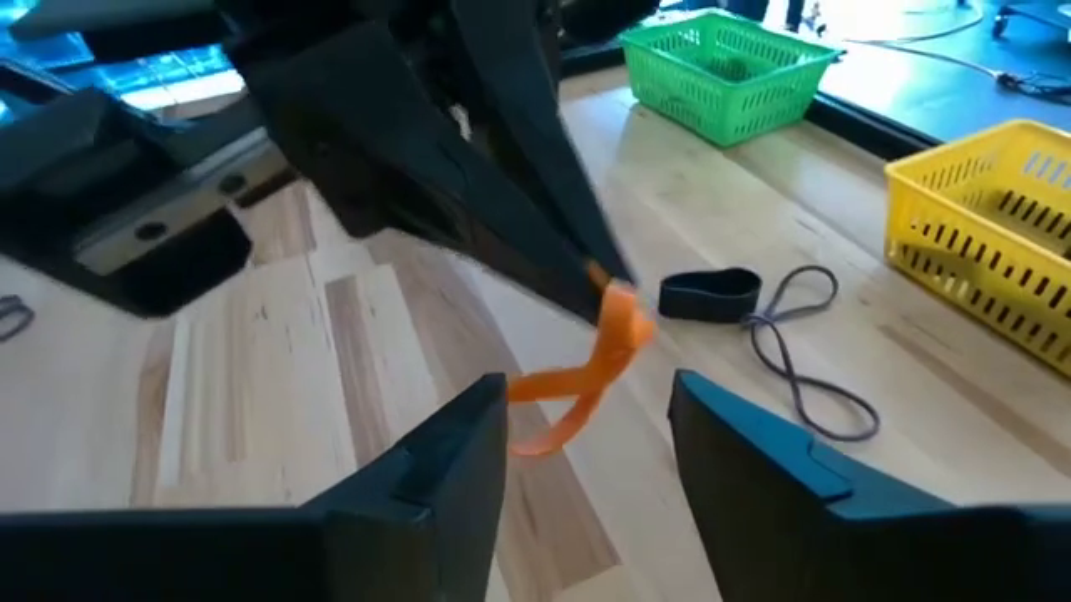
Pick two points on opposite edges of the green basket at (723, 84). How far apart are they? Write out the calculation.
Physical size ≈ 16.2 cm
Edges: (623, 46), (806, 106)
Apparent size = √((806 − 623)² + (106 − 46)²) = 193 px
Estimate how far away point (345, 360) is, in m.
0.293
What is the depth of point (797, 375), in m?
0.266
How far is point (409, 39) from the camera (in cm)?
13.3
